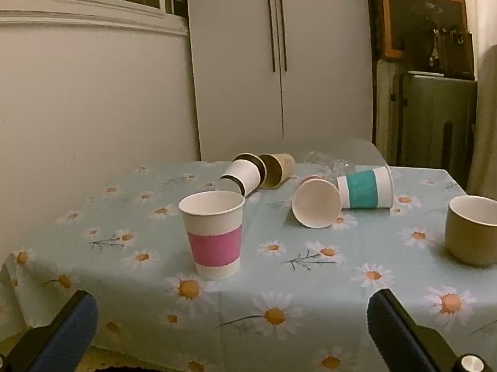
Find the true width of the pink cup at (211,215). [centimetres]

My estimate is 6.3 centimetres.

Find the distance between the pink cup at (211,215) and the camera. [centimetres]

35.6 centimetres from the camera.

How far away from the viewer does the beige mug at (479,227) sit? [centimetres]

That's 32.3 centimetres.

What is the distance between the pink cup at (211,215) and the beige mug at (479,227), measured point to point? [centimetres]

Around 32.2 centimetres, point to point.

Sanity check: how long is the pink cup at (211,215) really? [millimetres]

That's around 108 millimetres.

